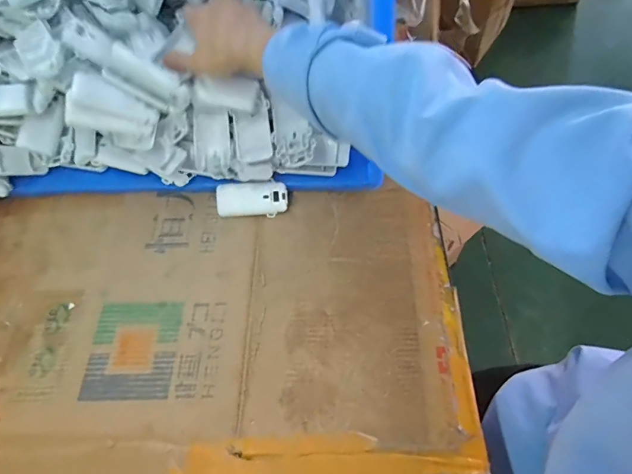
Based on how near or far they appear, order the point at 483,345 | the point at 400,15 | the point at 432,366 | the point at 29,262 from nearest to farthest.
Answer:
the point at 432,366 → the point at 29,262 → the point at 400,15 → the point at 483,345

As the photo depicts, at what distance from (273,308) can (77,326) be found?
0.787 ft

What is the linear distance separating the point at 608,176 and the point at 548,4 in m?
1.936

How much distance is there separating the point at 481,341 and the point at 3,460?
1.056 meters

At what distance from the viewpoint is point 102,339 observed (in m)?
0.507

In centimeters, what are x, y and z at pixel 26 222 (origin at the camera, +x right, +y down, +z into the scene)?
(-40.4, -2.0, 60.2)

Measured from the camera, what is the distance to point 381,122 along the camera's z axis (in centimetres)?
28.7

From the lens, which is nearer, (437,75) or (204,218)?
(437,75)

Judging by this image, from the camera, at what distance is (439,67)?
279 mm

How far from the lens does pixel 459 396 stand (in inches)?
17.32

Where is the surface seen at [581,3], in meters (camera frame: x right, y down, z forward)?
(1.080, -0.948, 1.602)

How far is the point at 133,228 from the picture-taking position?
57.5 cm

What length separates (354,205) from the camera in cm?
56.2

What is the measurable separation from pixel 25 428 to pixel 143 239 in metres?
0.244

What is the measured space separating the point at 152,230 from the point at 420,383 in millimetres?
397

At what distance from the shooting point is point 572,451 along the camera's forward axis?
318mm

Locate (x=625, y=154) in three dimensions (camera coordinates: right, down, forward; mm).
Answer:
(145, -39, 183)

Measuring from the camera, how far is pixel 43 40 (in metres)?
0.509

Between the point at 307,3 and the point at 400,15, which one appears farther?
the point at 400,15

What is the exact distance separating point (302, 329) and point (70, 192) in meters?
0.391

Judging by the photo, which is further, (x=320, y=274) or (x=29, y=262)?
(x=29, y=262)

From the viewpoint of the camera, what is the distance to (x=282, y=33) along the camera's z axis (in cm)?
35.0

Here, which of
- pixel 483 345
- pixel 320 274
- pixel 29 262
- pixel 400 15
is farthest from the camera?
pixel 483 345
